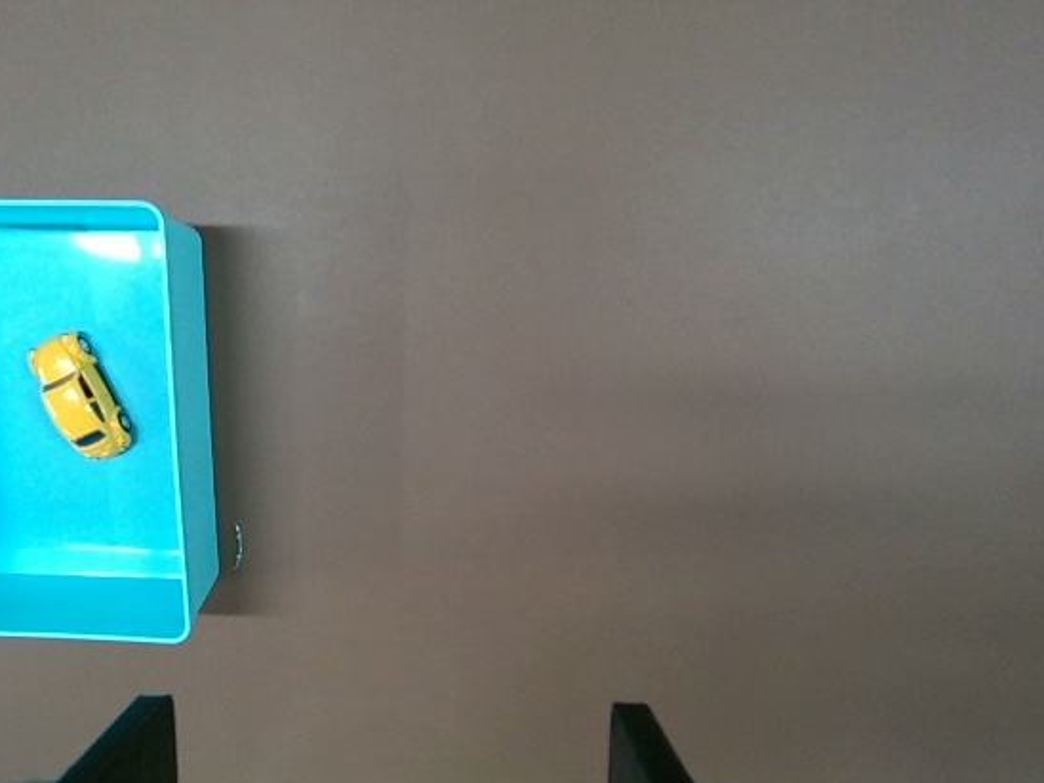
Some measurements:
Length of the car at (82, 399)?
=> 0.104 meters.
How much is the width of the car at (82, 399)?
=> 0.051 meters.
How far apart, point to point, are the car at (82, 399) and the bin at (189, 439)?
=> 0.105 meters.
